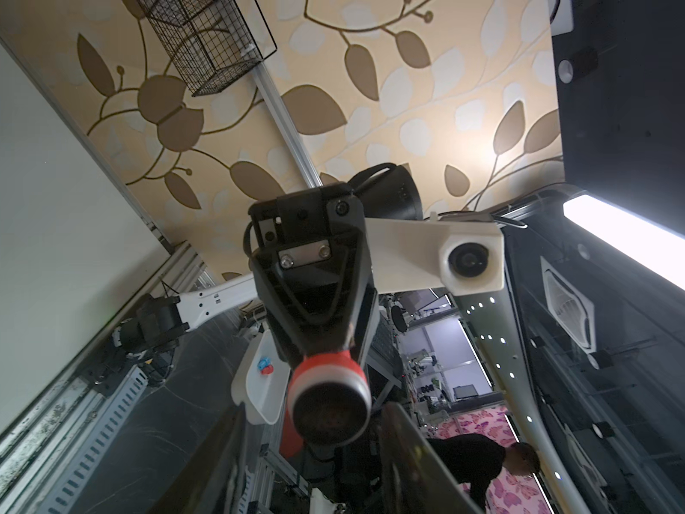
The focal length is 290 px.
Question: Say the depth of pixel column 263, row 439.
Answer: Around 0.770 m.

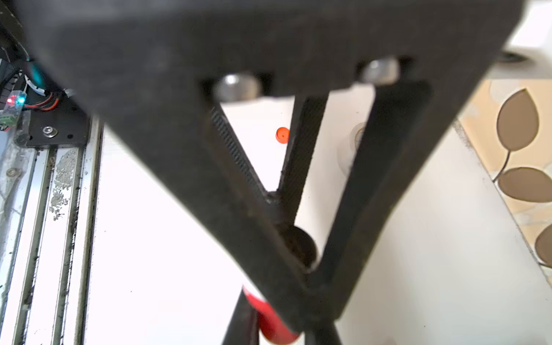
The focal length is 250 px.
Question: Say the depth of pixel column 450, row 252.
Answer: Around 0.419 m.

